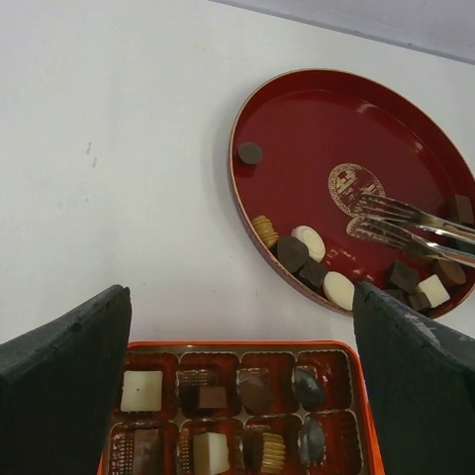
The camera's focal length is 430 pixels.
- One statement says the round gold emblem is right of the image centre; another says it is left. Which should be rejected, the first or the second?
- the second
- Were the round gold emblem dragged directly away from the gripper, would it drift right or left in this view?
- right
